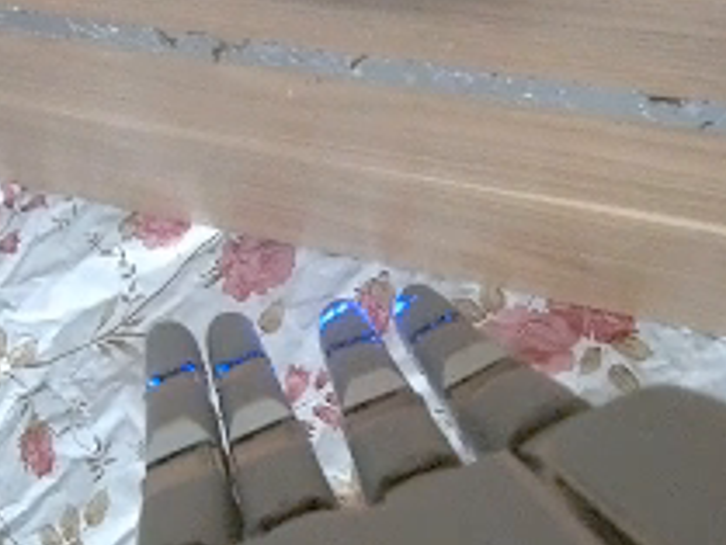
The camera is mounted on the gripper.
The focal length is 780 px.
Nearer to camera: the surface at [88, 85], or the flowered cloth located at [50, 442]?
1. the surface at [88, 85]
2. the flowered cloth located at [50, 442]

1.

Let me know the depth of the surface at [64, 71].
1. 38.3 cm
2. 64.7 cm

1.

Now find how far the flowered cloth located at [50, 442] is from the surface at [505, 29].
1. 31.8 cm
2. 45.4 cm
3. 15.6 cm
4. 22.3 cm

2.

farther from camera: the surface at [633, 203] or the surface at [495, 300]?
1. the surface at [495, 300]
2. the surface at [633, 203]

1.

Which is further into the scene, the surface at [533, 1] or the surface at [137, 442]?
1. the surface at [137, 442]
2. the surface at [533, 1]

1.

